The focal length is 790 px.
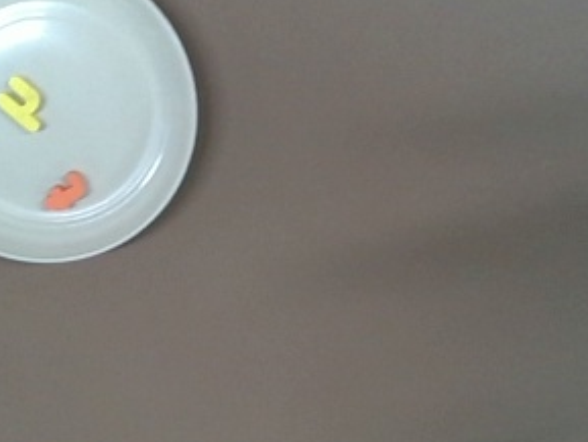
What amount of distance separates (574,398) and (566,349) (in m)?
0.041

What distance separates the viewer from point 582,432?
618 mm

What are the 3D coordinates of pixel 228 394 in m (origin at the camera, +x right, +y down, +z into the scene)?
(-0.049, 0.127, 0.578)

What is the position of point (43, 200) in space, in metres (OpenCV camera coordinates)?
(-0.170, -0.014, 0.521)

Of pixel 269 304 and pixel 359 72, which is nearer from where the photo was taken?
pixel 359 72

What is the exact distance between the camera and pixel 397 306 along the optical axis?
57.4 centimetres

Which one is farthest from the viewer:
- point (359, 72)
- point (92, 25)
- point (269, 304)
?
point (269, 304)

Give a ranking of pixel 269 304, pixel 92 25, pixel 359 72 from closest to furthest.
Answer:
1. pixel 92 25
2. pixel 359 72
3. pixel 269 304

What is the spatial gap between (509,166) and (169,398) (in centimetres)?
29.2

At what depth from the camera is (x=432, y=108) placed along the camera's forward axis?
0.538 meters

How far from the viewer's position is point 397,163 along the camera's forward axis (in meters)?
0.546

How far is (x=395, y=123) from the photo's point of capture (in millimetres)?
538

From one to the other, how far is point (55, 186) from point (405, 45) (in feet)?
0.822

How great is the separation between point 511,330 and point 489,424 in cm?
7.6

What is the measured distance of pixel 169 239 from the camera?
542mm

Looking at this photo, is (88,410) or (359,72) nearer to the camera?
(359,72)

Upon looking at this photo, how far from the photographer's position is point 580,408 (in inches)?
24.10

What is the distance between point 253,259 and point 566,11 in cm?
26.5

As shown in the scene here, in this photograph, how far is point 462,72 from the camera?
534 millimetres

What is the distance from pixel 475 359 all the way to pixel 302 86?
239 millimetres

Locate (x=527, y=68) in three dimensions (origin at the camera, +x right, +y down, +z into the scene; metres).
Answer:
(0.155, -0.102, 0.538)

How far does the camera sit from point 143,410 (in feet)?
1.884

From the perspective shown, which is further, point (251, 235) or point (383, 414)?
point (383, 414)
